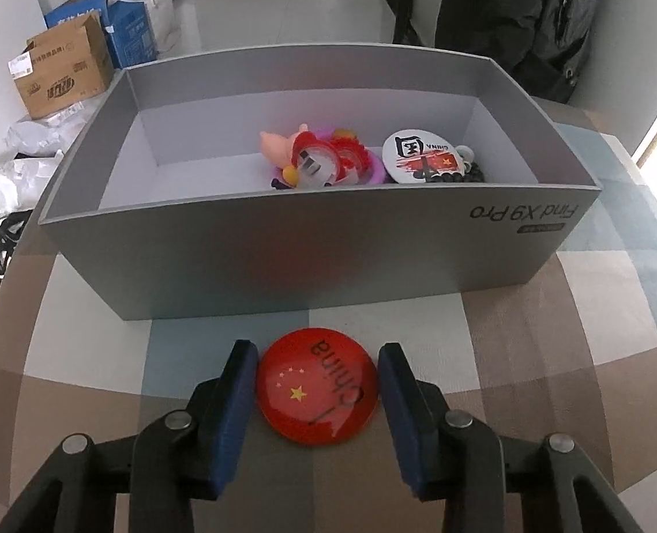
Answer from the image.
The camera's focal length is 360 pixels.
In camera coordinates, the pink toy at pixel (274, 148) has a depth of 15.2cm.
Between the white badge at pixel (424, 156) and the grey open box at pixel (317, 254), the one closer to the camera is the grey open box.
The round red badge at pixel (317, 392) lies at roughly 10.6cm from the camera.
